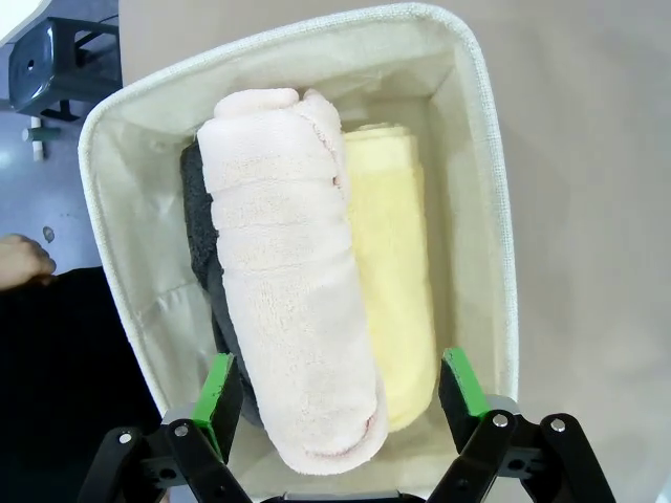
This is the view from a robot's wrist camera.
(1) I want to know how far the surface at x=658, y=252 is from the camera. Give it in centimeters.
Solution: around 25cm
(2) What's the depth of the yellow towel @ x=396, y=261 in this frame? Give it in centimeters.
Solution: around 23cm
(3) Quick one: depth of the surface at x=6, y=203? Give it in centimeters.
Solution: around 135cm
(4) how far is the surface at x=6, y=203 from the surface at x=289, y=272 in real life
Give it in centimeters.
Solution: around 199cm
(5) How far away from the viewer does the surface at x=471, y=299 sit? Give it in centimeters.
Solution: around 26cm
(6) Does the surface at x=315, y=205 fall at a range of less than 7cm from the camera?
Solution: no
